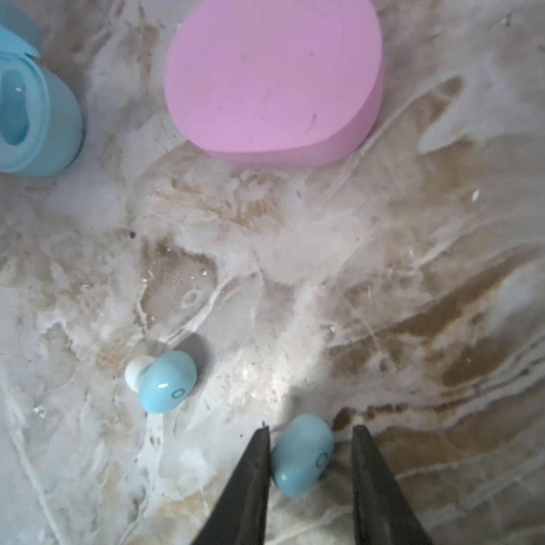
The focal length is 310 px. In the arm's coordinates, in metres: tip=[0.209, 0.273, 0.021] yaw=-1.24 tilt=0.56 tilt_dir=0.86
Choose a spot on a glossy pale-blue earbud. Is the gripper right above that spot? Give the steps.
Glossy pale-blue earbud: pixel (301, 455)
Where the gripper would land: (307, 443)
Offset right in the picture ≈ -0.001 m
Offset up in the picture ≈ -0.002 m
Picture right, in the arm's axes = (cos(yaw), sin(yaw)) = (cos(-1.24), sin(-1.24)) = (0.325, -0.946)
Picture up, in the arm's axes = (-sin(yaw), cos(yaw)) = (0.946, 0.325)
Move = offset right × picture right + offset up × picture up = -0.001 × (0.325, -0.946) + (-0.002) × (0.946, 0.325) = (-0.002, 0.000) m
New position = tip + move = (0.209, 0.273) + (-0.002, 0.000) = (0.207, 0.273) m
Length of the move = √((-0.002)² + 0.000²) = 0.002 m
Lined up (within 0.02 m)? 0.002 < 0.02, so yes
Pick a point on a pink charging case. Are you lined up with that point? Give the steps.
Pink charging case: pixel (274, 74)
Where the gripper would land: (307, 443)
Offset right in the picture ≈ -0.001 m
Offset up in the picture ≈ 0.095 m
Picture right, in the arm's axes = (cos(yaw), sin(yaw)) = (cos(-1.24), sin(-1.24)) = (0.325, -0.946)
Picture up, in the arm's axes = (-sin(yaw), cos(yaw)) = (0.946, 0.325)
Move = offset right × picture right + offset up × picture up = -0.001 × (0.325, -0.946) + 0.095 × (0.946, 0.325) = (0.090, 0.032) m
New position = tip + move = (0.209, 0.273) + (0.090, 0.032) = (0.299, 0.305) m
Length of the move = √(0.090² + 0.032²) = 0.096 m
Lined up (within 0.02 m)? 0.096 ≥ 0.02, so no
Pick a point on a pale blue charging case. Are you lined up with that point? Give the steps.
Pale blue charging case: pixel (10, 114)
Where the gripper would land: (307, 443)
Offset right in the picture ≈ -0.108 m
Offset up in the picture ≈ 0.104 m
Picture right, in the arm's axes = (cos(yaw), sin(yaw)) = (cos(-1.24), sin(-1.24)) = (0.325, -0.946)
Picture up, in the arm's axes = (-sin(yaw), cos(yaw)) = (0.946, 0.325)
Move = offset right × picture right + offset up × picture up = -0.108 × (0.325, -0.946) + 0.104 × (0.946, 0.325) = (0.063, 0.136) m
New position = tip + move = (0.209, 0.273) + (0.063, 0.136) = (0.272, 0.409) m
Length of the move = √(0.063² + 0.136²) = 0.150 m
Lined up (within 0.02 m)? 0.150 ≥ 0.02, so no
